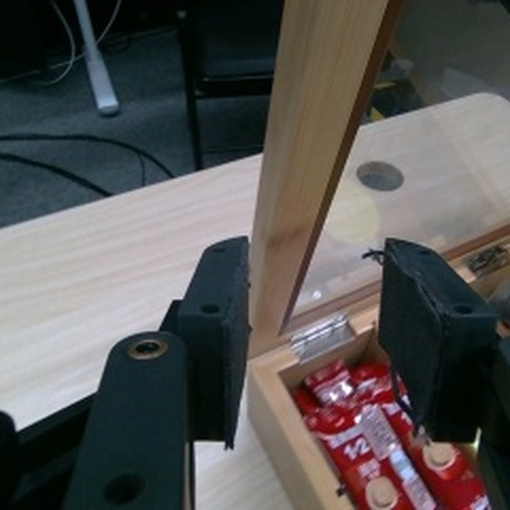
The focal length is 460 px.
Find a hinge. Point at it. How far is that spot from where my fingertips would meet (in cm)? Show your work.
Where the fingertips would meet: pixel (317, 285), depth ≈ 11.4 cm
Hinge: pixel (330, 334), depth ≈ 27.4 cm
Ahead = object depth − fingertip depth = 27.4 − 11.4 = 16.0 cm
Right of the fingertips ≈ 2.1 cm
Down from the fingertips ≈ 4.0 cm
Straight-line distance = √(ahead² + right² + down²) = √(16.0² + 2.1² + 4.0²) = 16.6 cm
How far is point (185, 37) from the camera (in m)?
1.03
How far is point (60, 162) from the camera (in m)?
1.47
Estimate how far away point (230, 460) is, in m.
0.29
